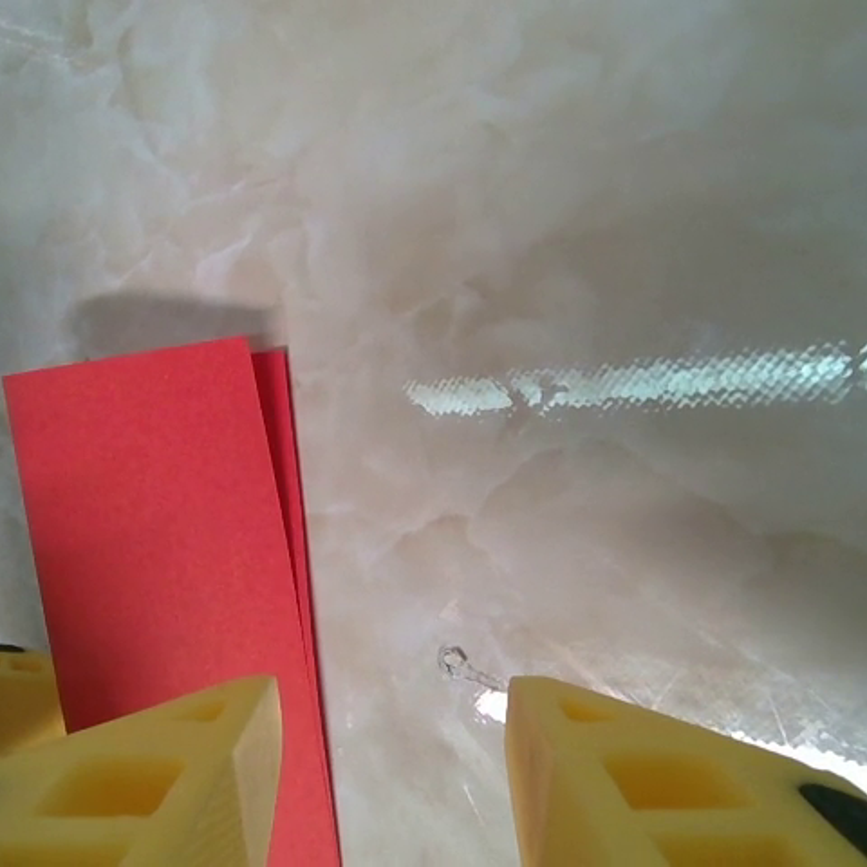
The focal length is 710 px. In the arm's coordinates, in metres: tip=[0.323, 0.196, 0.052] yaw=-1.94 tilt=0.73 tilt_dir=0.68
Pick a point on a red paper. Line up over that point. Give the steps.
Red paper: pixel (170, 591)
Spot straight below the gripper: (542, 615)
Gap right in the image ≈ -0.091 m
Gap up in the image ≈ -0.009 m, ignoring height (the point only appears above the landing spot because of the viewpoint)
Image right, in the arm's axes = (cos(yaw), sin(yaw)) = (cos(-1.94), sin(-1.94)) = (-0.361, -0.933)
Image up, in the arm's axes = (-sin(yaw), cos(yaw)) = (0.933, -0.361)
Move = gap right × image right + gap up × image up = -0.091 × (-0.361, -0.933) + (-0.009) × (0.933, -0.361) = (0.024, 0.088) m
Goal = tip + move = (0.323, 0.196) + (0.024, 0.088) = (0.347, 0.284) m
Length of the move = √(0.024² + 0.088²) = 0.091 m
Lined up to begin with (within 0.02 m)? 0.091 ≥ 0.02, so no
